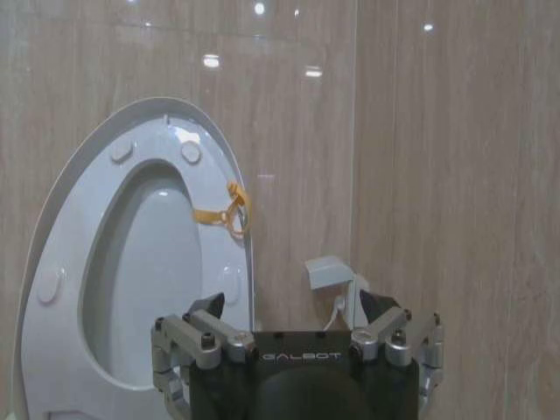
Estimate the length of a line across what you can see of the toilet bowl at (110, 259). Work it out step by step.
Actual size ≈ 35.9 cm
Endpoints: (28, 259), (251, 259)
Size in pixels = 251 − 28 = 223 px
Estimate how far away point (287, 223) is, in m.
0.833
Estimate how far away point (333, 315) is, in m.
0.747
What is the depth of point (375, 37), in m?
0.723
